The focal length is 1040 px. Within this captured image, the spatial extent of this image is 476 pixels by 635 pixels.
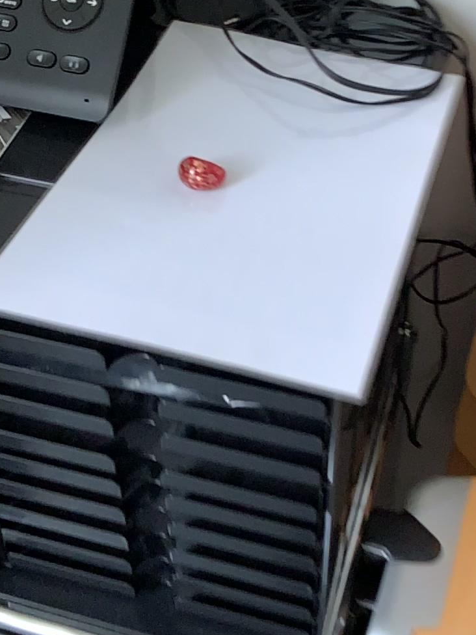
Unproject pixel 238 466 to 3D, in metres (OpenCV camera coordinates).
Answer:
(0.00, 0.09, 0.65)

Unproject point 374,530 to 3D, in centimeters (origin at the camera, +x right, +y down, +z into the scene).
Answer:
(9, 14, 72)

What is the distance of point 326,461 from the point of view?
3.26ft

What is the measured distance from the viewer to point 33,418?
0.69m

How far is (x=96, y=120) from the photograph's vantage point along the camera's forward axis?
65 cm

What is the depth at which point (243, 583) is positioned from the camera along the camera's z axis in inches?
29.8

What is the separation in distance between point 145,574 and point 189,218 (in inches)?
11.9

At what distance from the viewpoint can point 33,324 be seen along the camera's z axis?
1.89 feet

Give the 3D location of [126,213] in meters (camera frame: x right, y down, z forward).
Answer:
(-0.06, -0.06, 0.60)

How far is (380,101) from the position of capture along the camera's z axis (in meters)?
0.67

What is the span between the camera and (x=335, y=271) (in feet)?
1.84

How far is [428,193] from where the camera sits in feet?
2.75

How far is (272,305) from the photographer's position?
0.55 meters
